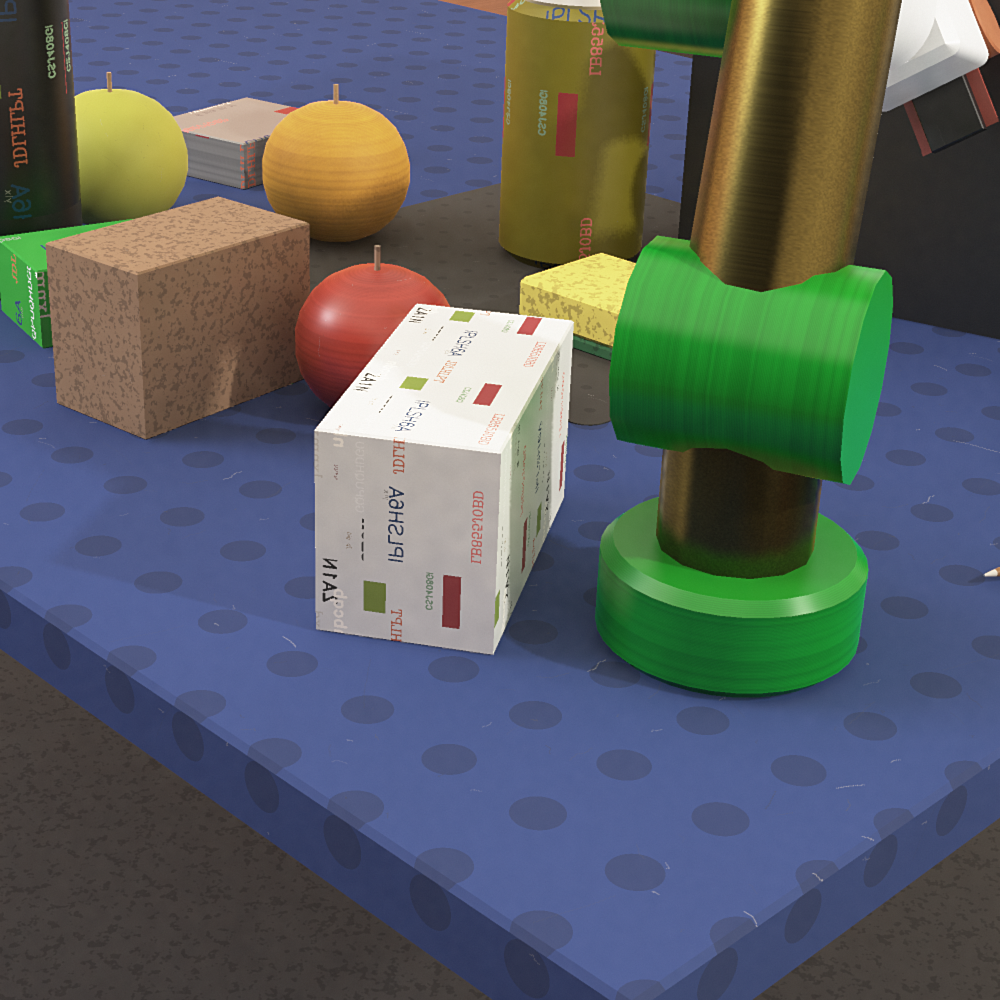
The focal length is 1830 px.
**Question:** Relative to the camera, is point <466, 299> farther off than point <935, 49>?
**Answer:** Yes.

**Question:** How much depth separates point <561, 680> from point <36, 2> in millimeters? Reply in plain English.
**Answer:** Close to 254 millimetres.

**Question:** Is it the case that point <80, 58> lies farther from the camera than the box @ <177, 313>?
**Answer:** Yes.

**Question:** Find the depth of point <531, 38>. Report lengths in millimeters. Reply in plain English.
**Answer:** About 908 millimetres from the camera.

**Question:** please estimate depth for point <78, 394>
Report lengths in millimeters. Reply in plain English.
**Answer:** It's roughly 761 millimetres from the lens.

